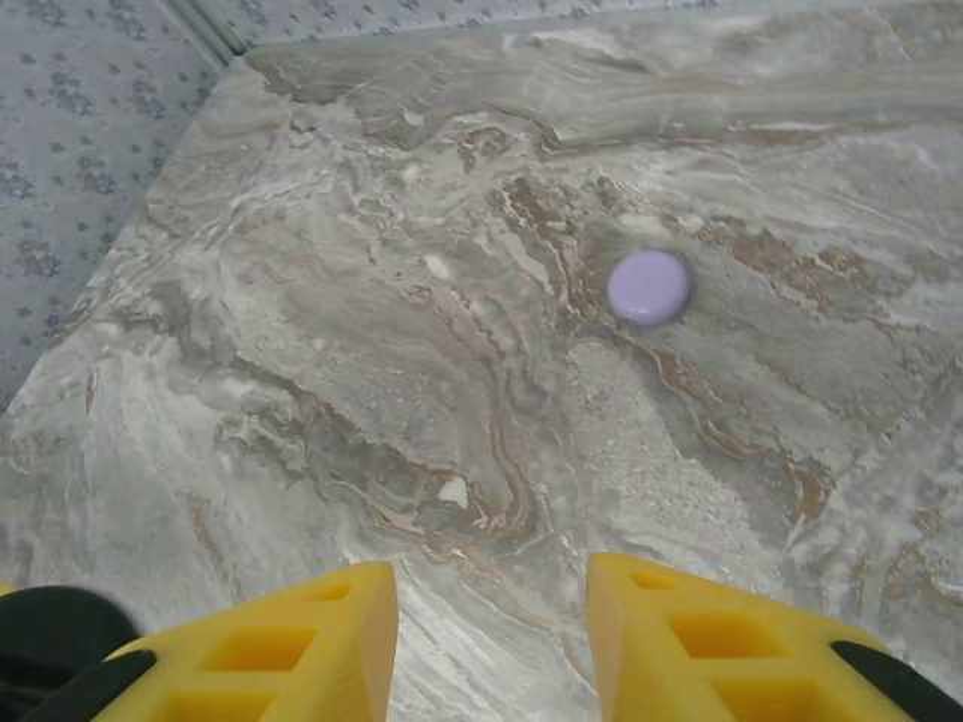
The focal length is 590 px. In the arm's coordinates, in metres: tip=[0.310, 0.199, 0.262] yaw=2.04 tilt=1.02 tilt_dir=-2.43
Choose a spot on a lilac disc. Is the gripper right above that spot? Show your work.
Lilac disc: at (647, 285)
Going straight down, the gripper lands at: (668, 655)
Error right in the image ≈ 0.021 m, ignoring height (the point only appears left of the landing spot because of the viewpoint)
Error up in the image ≈ 0.203 m
Image right, in the arm's axes = (cos(yaw), sin(yaw)) = (cos(2.04), sin(2.04)) = (-0.452, 0.892)
Image up, in the arm's axes = (-sin(yaw), cos(yaw)) = (-0.892, -0.452)
Move = error right × image right + error up × image up = 0.021 × (-0.452, 0.892) + 0.203 × (-0.892, -0.452) = (-0.191, -0.073) m
New position = tip + move = (0.310, 0.199) + (-0.191, -0.073) = (0.119, 0.126) m
Length of the move = √((-0.191)² + (-0.073)²) = 0.204 m
Lined up (within 0.02 m)? 0.204 ≥ 0.02, so no
